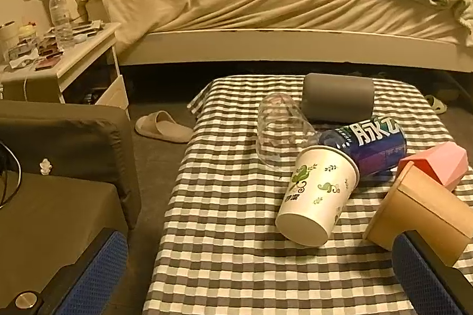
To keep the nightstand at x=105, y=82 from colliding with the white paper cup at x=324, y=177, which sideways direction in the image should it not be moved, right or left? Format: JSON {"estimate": "right"}
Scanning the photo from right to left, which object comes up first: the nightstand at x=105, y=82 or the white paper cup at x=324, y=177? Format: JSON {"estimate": "the white paper cup"}
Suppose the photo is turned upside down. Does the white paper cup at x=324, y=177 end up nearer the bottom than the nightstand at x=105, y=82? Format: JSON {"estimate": "no"}
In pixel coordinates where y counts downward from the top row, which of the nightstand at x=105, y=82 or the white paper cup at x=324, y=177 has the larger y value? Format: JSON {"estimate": "the white paper cup"}
